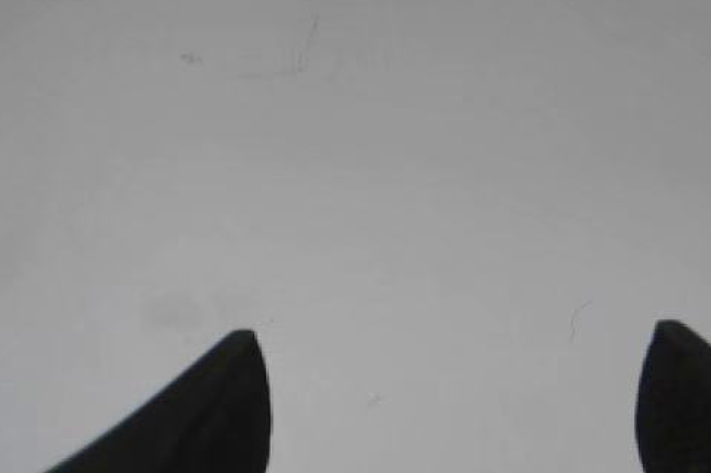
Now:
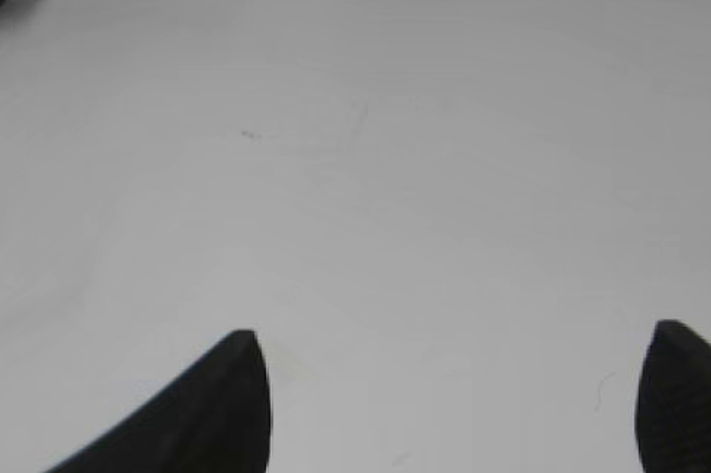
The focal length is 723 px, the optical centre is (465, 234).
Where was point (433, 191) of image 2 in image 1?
[393, 117]
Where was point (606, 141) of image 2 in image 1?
[574, 54]
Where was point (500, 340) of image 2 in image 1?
[470, 274]
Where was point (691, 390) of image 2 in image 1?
on the gripper
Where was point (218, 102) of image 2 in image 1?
[151, 27]
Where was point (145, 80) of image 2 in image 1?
[69, 5]
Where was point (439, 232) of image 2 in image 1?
[401, 162]
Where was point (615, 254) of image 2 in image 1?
[586, 177]
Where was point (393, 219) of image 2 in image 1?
[352, 150]
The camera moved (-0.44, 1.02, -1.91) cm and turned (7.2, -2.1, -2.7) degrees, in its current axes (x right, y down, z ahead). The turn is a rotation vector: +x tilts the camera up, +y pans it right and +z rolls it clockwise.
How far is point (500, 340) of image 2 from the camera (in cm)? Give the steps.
In image 1: (470, 274)
Lens distortion: small
Corrected for the turn = (470, 274) rotated by (-7.2, 2.1, 2.7) degrees = (493, 367)
Parallax in y = 367 - 340 = 27 px
Pixels from centre = 367 - 234 = 133 px
Depth = (focal length * move down - pixels from centre * move ahead) / parallax = (723 * 1.02 - 133 * (-1.91)) / 27 = (737.46 - (-254.03)) / 27 = 991.49 / 27 = 36.7 cm
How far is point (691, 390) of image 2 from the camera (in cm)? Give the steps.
In image 1: it moves with the camera, so can't triangulate
Depth by eye: about 10.0 cm
